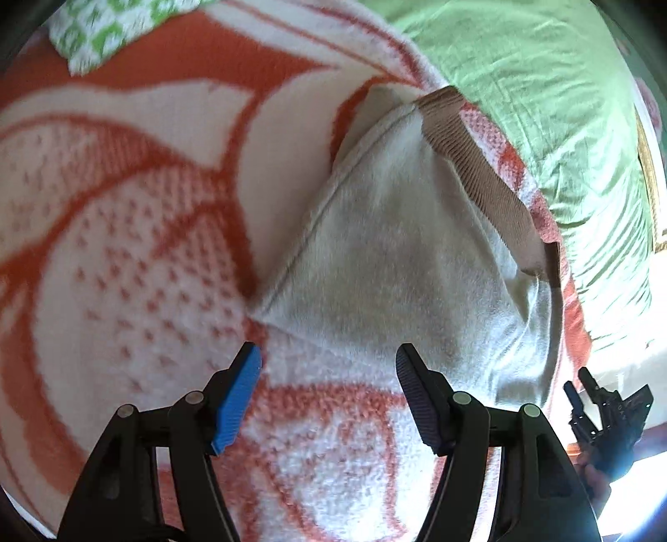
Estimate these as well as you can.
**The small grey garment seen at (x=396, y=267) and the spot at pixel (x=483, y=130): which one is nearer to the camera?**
The small grey garment seen at (x=396, y=267).

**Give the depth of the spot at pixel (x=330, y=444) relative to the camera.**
5.4 inches.

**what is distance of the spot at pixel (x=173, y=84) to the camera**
5.4 inches.

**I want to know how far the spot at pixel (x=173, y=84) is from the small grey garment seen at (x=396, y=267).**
9.3 inches.

